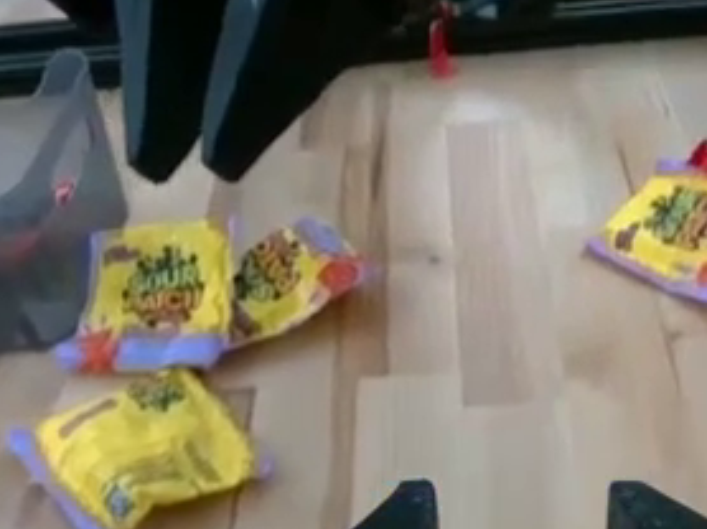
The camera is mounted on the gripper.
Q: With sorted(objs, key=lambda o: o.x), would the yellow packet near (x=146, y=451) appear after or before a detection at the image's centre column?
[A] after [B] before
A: B
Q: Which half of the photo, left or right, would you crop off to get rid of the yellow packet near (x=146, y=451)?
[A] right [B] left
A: B
